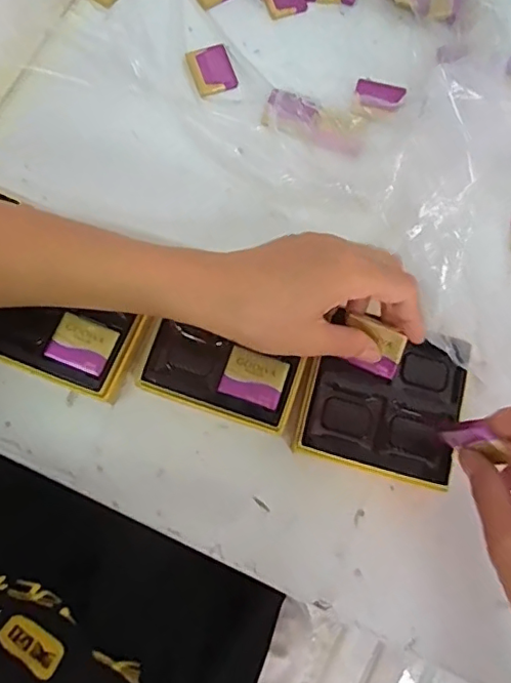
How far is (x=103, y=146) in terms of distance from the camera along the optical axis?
433 mm

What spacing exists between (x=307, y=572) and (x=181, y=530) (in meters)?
0.08

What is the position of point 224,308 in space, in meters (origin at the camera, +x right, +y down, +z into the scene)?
(-0.016, -0.018, 0.298)

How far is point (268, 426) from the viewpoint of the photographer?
0.36m

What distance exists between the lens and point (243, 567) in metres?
0.37

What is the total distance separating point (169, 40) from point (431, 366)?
0.33 m

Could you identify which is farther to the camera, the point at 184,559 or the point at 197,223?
the point at 184,559

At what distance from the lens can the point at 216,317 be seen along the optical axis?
301mm

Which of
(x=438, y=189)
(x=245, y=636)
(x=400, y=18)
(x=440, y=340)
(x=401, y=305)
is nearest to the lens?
(x=401, y=305)

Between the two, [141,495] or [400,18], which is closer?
[141,495]

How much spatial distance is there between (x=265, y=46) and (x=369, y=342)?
27.3 centimetres

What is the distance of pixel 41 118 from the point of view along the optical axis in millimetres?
435

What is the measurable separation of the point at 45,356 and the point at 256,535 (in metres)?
0.18

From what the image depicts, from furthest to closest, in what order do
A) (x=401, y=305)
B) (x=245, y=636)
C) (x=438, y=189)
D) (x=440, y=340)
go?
(x=245, y=636)
(x=438, y=189)
(x=440, y=340)
(x=401, y=305)

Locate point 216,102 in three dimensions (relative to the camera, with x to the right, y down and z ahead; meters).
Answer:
(-0.031, -0.188, 0.433)

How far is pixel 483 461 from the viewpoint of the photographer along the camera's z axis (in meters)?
0.31

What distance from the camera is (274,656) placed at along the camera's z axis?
20.67 inches

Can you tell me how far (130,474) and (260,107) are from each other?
28.3 cm

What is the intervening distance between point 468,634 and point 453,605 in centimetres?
1.7

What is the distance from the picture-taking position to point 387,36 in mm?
444

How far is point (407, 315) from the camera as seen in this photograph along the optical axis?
0.33 m

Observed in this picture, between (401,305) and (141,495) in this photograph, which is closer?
(401,305)

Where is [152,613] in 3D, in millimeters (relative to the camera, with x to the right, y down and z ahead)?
(-78, 205, 454)
